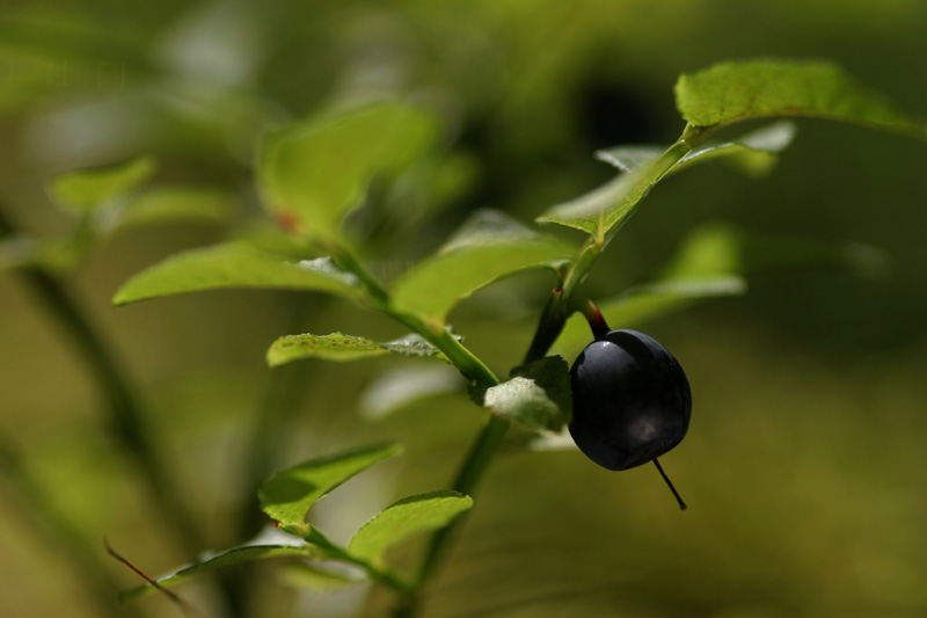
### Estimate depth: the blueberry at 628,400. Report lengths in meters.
0.073 m from the camera.

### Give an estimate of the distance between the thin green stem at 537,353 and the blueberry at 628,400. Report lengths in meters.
I get 0.008 m.

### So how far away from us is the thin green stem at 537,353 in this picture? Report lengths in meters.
Maybe 0.078 m.

